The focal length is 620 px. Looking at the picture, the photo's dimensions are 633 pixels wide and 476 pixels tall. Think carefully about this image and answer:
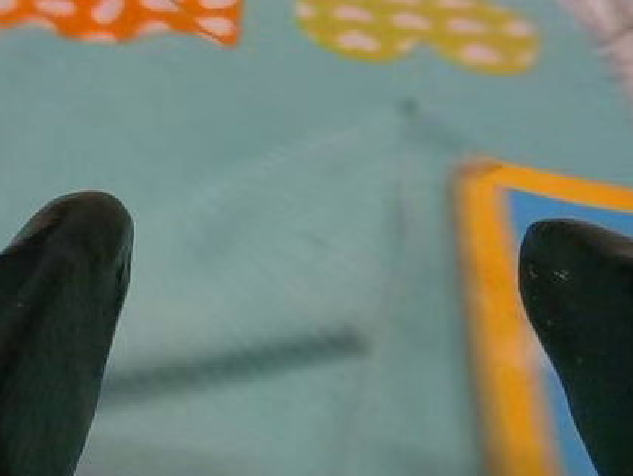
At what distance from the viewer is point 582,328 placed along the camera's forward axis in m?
0.09

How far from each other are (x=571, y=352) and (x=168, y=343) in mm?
90

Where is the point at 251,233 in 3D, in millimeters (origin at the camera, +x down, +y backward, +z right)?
(-1, -166, -18)

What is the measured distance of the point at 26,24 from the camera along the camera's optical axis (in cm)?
21.7

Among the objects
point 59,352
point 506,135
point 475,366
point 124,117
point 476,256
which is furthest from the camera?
point 506,135

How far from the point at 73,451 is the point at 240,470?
0.200ft

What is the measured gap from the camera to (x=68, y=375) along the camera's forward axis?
7.3 cm

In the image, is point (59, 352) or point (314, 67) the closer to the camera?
point (59, 352)

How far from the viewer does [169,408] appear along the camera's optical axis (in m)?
0.14

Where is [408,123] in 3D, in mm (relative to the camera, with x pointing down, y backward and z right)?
(-39, -209, 31)

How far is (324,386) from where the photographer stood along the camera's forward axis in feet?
0.47

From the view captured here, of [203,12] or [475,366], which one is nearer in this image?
[475,366]

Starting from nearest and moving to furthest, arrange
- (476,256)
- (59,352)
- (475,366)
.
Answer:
(59,352), (475,366), (476,256)

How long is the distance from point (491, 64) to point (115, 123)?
0.15 meters

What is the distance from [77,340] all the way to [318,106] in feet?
0.49

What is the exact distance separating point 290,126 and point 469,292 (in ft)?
0.25

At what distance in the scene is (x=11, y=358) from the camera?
60 mm

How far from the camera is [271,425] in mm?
138

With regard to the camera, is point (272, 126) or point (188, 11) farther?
point (188, 11)

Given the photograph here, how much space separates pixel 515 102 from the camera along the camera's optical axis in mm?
239

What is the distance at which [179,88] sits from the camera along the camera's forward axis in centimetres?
20.7

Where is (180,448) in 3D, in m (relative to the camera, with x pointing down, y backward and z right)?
(0.045, -0.133, -0.029)

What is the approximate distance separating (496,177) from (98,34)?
150 millimetres
